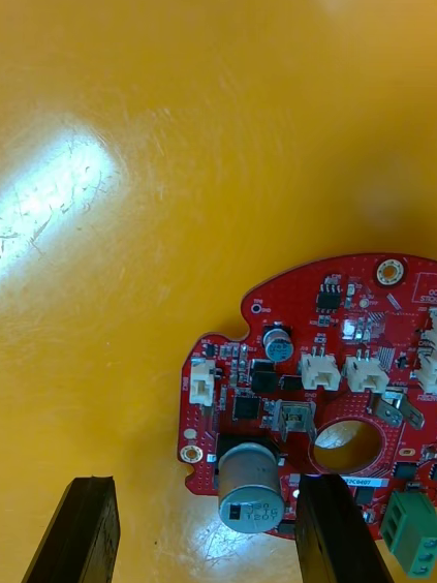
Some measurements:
Give me the direct distance from the surface at (81, 535) to the surface at (246, 187). approximately 3.4 inches
Quick one: depth of the surface at (377, 404)? approximately 4.0 inches
Could you estimate how far the surface at (28, 528) is from the camera? approximately 4.7 inches
If I'm looking through this camera, how far away is the surface at (246, 187)? approximately 4.0 inches
Depth of the surface at (219, 215) from the viewer? approximately 4.1 inches
The surface at (81, 535) is how far from the camera? approximately 3.3 inches
Distance of the surface at (293, 177) from camera < 9 inches? Reply YES or NO. YES
Looking at this photo, what's the depth of the surface at (317, 492)? approximately 3.7 inches
